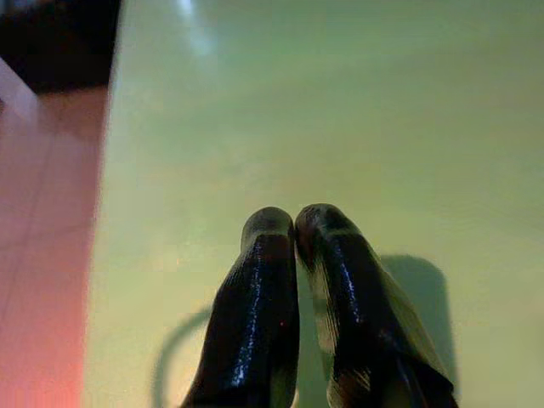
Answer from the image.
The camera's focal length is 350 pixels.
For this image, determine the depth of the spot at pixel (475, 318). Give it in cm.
That's 13.1 centimeters.
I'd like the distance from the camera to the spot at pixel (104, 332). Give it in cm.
The depth is 15.0 centimeters.
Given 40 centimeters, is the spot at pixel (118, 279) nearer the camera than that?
yep
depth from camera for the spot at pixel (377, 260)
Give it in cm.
The spot at pixel (377, 260) sits about 7.5 centimeters away.
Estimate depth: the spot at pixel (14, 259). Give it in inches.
I'd estimate 37.8 inches.
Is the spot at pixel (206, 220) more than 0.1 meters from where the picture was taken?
yep
